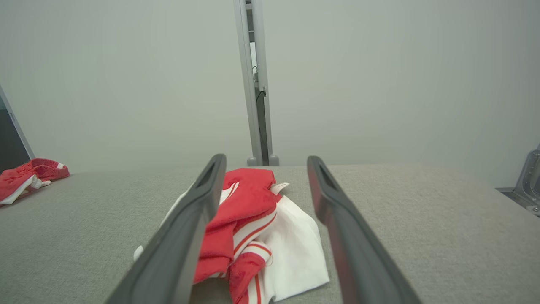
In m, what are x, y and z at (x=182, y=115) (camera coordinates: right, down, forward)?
(-0.316, -0.126, 0.756)

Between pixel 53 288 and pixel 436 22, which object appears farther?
pixel 436 22

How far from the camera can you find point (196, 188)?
0.085 metres

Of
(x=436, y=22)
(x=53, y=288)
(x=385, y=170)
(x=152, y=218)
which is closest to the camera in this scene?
(x=53, y=288)

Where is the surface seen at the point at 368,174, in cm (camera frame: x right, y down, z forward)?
(19.1, 4.6, 39.5)

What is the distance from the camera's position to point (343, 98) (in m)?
0.688

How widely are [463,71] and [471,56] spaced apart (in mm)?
46

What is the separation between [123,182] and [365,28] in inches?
29.84

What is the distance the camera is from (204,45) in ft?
2.166

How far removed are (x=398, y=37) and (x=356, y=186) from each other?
0.522m

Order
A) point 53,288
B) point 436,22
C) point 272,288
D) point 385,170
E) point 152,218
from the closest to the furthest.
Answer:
point 272,288 → point 53,288 → point 152,218 → point 385,170 → point 436,22

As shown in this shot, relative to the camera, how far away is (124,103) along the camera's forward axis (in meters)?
0.754

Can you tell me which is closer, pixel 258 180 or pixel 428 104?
pixel 258 180

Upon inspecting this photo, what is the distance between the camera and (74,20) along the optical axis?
0.655 m

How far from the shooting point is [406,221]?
26.9 centimetres

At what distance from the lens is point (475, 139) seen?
26.89 inches

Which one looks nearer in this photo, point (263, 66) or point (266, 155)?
point (263, 66)

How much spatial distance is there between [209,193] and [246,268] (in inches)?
5.54

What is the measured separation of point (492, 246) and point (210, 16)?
79.0cm

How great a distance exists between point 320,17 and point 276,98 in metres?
0.270

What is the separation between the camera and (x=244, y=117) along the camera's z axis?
2.432 feet

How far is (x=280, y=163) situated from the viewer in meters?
0.816

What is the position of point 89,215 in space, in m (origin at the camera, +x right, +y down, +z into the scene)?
(-0.297, 0.109, 0.333)
